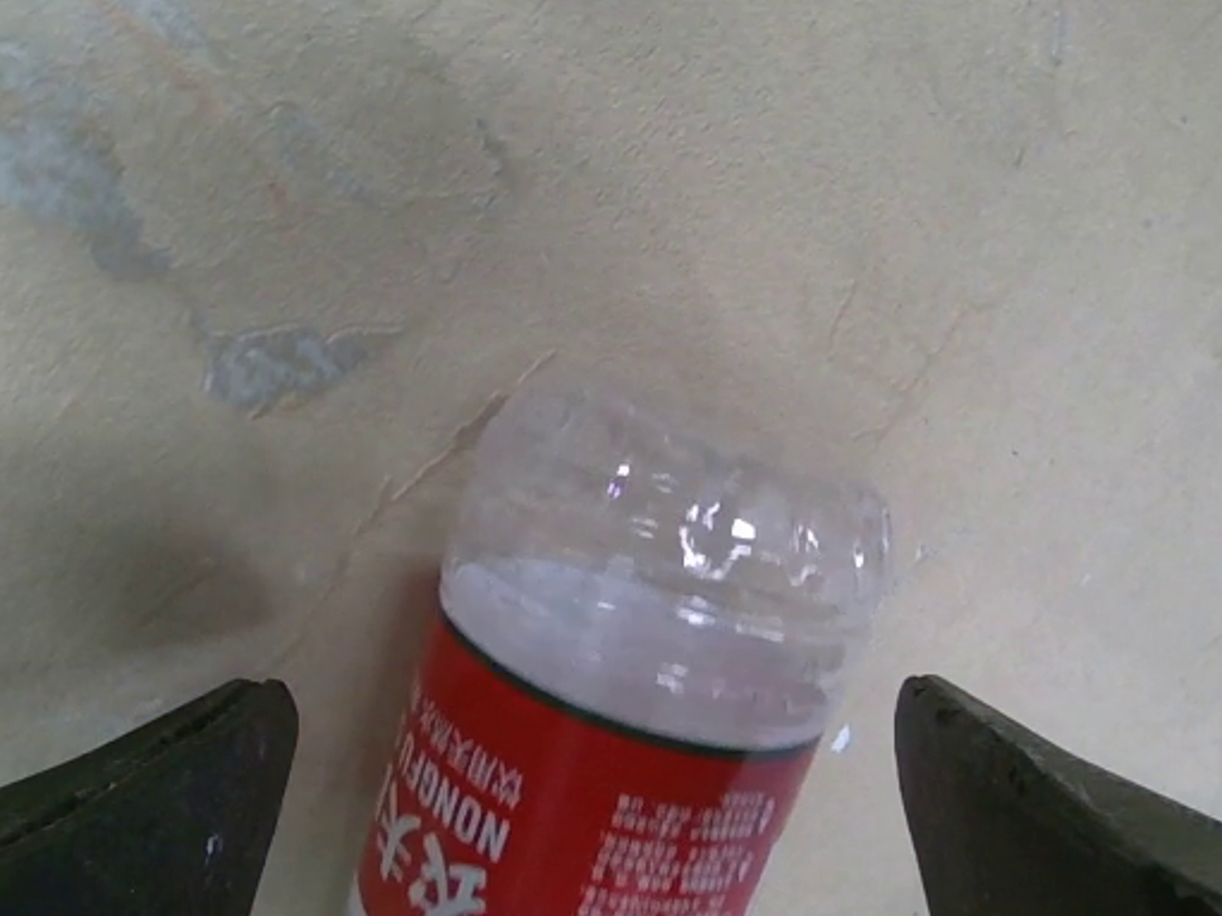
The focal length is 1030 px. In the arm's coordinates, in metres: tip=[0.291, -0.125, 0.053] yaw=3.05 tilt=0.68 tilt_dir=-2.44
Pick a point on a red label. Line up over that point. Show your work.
Red label: pixel (572, 831)
Where the gripper would land: (590, 696)
Gap right in the image ≈ -0.008 m
Gap up in the image ≈ -0.014 m
Image right, in the arm's axes = (cos(yaw), sin(yaw)) = (cos(3.05), sin(3.05)) = (-0.996, 0.091)
Image up, in the arm's axes = (-sin(yaw), cos(yaw)) = (-0.091, -0.996)
Move = gap right * image right + gap up * image up = -0.008 * (-0.996, 0.091) + (-0.014) * (-0.091, -0.996) = (0.009, 0.013) m
Target = tip + move = (0.291, -0.125) + (0.009, 0.013) = (0.300, -0.112) m
Length of the move = sqrt(0.009^2 + 0.013^2) = 0.016 m
Already lined up (within 0.02 m)? 0.016 < 0.02, so yes
